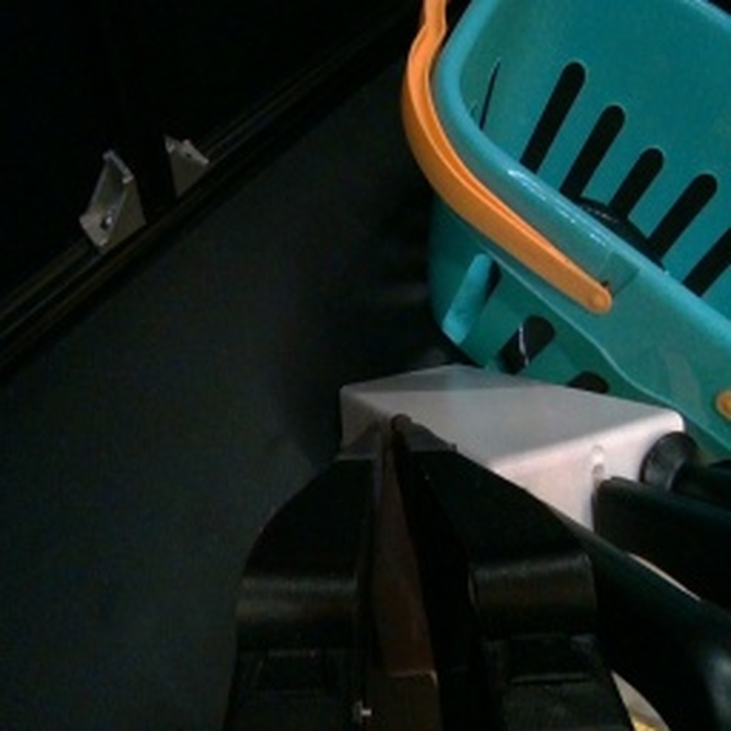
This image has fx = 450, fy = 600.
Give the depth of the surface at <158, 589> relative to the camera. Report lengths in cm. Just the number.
20.9

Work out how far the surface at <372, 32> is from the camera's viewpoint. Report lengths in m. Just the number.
0.360

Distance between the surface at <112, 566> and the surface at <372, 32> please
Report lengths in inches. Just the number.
13.2

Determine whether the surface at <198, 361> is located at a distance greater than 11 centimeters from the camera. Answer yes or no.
yes

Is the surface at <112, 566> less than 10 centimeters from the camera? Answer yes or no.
no

